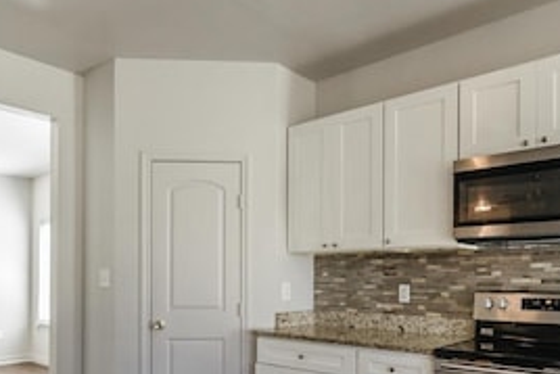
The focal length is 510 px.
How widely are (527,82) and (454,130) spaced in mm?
382

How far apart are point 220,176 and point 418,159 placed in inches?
51.4

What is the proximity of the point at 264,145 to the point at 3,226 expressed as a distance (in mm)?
5189

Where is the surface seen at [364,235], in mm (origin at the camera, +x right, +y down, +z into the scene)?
(497, 301, 2970)

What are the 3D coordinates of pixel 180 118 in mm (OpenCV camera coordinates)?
(-641, -408, 3521)

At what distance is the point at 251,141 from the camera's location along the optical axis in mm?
3490

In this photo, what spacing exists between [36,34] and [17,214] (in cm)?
478

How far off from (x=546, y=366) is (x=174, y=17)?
2519 mm

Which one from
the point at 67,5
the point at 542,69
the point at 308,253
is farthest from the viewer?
the point at 308,253

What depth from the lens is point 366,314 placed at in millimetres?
3220

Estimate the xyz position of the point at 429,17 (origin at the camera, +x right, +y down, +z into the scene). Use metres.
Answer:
(0.80, -0.86, 2.95)

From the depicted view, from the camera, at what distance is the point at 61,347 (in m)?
3.39

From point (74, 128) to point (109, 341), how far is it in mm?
1503

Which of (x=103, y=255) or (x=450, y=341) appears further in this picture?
(x=103, y=255)

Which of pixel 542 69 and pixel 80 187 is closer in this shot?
pixel 542 69

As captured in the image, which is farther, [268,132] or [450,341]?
[268,132]

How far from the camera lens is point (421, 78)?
10.7ft

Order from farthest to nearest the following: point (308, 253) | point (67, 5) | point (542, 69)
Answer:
point (308, 253) > point (67, 5) > point (542, 69)

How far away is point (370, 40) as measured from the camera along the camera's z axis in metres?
3.25

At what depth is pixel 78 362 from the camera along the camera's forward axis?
3431 millimetres

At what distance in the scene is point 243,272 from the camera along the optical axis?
3.31 meters

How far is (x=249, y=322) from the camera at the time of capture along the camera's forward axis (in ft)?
10.6

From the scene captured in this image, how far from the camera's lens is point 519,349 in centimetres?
227
